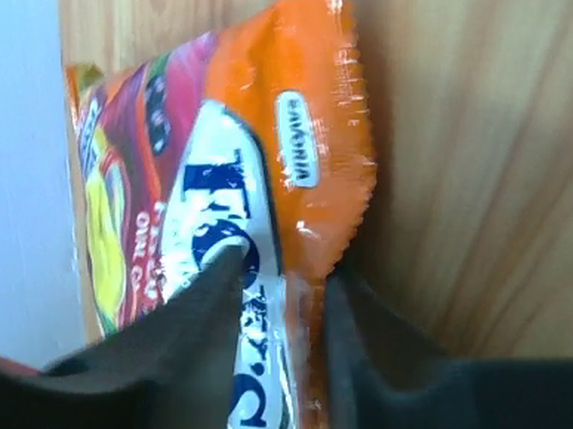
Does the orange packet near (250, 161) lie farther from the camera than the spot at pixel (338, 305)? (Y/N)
Y
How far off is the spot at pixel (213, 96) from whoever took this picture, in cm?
Roughly 14 cm from the viewpoint.
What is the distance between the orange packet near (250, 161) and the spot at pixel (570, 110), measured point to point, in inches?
Roughly 3 in in a straight line.
